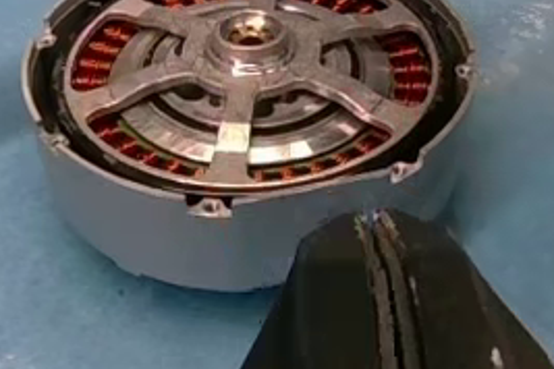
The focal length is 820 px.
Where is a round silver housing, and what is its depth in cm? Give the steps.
Location: (256, 94)
Edges: (54, 190), (452, 17)
Span in the image = √((452 − 54)² + (190 − 17)²) = 434 px
True span ≈ 9.5 cm
Distance = focal length × true span / span in the image = 820 × 9.5 / 434 = 17.9 cm
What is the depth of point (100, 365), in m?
0.160
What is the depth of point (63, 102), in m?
0.167
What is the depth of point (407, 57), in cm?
18.1
